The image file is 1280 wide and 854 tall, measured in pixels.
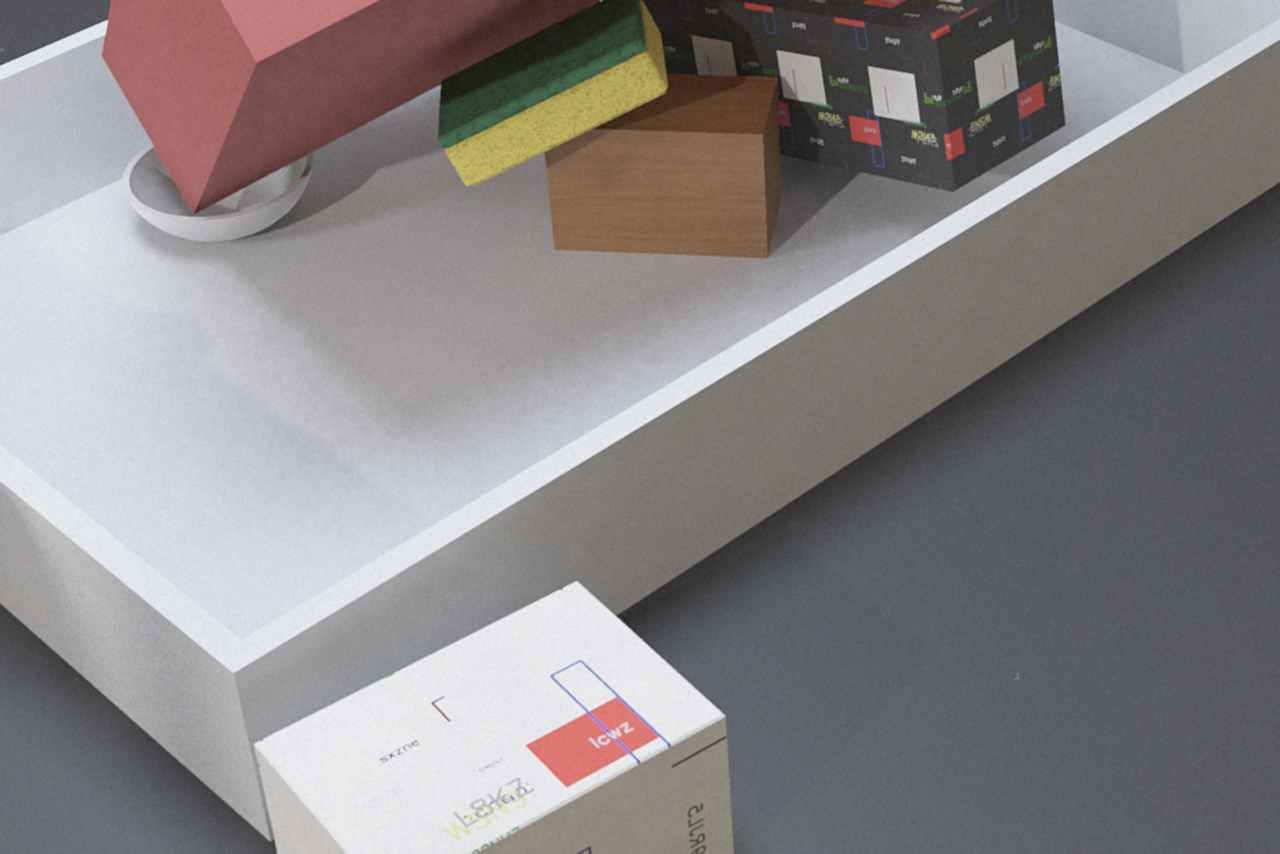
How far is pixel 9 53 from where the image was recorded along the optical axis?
1260mm

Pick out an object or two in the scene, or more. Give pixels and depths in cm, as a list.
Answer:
- sponge [550, 88]: 100.2 cm

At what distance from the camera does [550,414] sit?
0.983 m

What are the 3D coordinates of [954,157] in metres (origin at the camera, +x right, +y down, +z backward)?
(0.129, -0.110, -1.016)

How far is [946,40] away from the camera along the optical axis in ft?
3.267

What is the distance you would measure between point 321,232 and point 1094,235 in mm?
339

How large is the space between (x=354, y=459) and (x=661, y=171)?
18.6 cm

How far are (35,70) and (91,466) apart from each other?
0.214 metres

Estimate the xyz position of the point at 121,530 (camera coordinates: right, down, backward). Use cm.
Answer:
(-19.6, 3.9, -94.1)

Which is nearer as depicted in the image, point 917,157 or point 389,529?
point 389,529

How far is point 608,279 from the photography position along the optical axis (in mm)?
1056

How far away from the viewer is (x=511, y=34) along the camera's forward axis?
43.08 inches

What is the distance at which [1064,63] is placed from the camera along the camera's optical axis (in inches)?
46.38

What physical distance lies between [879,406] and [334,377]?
22.5cm

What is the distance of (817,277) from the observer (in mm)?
1047

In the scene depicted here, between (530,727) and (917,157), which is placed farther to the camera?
(917,157)

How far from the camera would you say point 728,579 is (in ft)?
2.957

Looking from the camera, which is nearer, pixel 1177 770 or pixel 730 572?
pixel 1177 770
